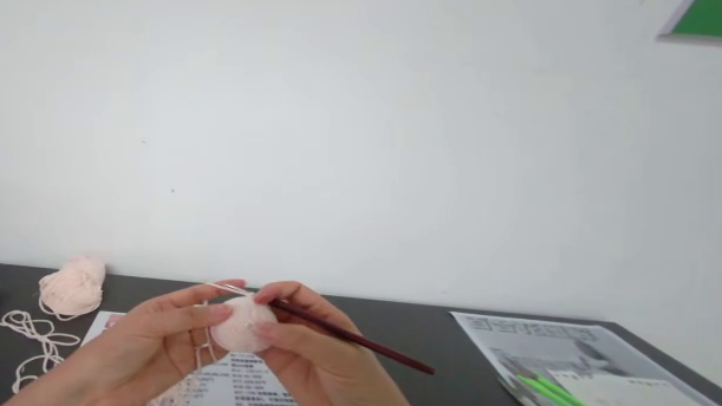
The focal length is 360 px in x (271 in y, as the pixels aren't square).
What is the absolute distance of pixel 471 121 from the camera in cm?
104.6

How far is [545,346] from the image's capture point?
0.629 m

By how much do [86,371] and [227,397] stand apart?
0.699ft

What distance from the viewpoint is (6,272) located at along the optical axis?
1.584 feet

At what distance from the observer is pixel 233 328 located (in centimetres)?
21.2

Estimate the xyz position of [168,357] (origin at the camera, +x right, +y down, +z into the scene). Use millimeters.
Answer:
(-120, 140, 213)

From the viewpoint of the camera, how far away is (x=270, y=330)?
21.0 centimetres

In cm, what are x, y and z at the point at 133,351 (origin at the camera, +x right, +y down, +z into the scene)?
(-12.3, 11.6, 17.7)

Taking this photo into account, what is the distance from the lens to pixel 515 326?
66.0cm

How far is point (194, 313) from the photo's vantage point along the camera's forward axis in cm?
20.4

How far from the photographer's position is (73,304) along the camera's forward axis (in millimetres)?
344

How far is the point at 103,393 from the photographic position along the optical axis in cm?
16.3

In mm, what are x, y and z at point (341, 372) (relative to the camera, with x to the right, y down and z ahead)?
(-10, 121, 206)
